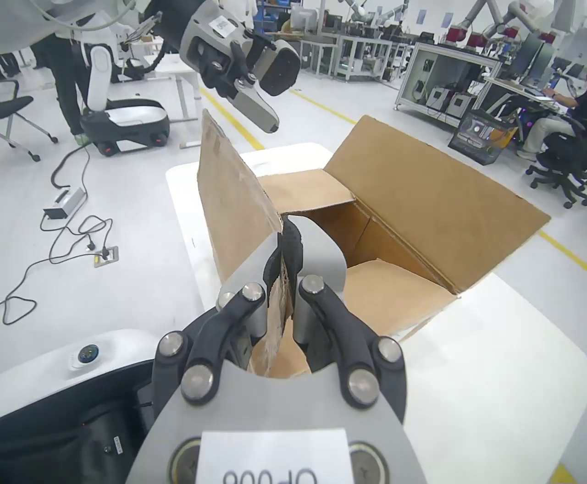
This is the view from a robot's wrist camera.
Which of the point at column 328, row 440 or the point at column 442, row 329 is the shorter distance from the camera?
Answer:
the point at column 328, row 440
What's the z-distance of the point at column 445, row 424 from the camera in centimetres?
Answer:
28.5 centimetres
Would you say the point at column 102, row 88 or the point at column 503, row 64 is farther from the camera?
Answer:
the point at column 503, row 64
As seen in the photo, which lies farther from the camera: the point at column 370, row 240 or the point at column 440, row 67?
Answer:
the point at column 440, row 67
